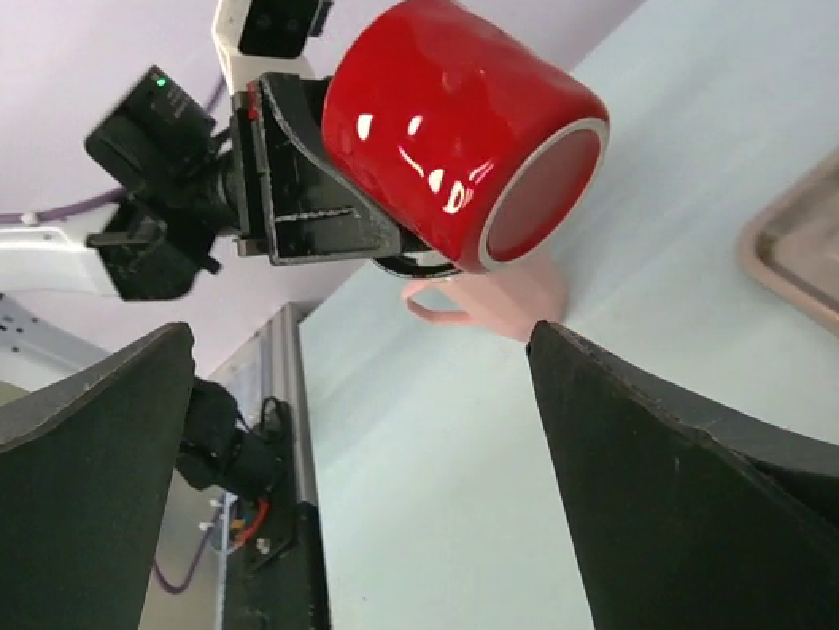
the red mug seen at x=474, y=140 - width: 11 cm
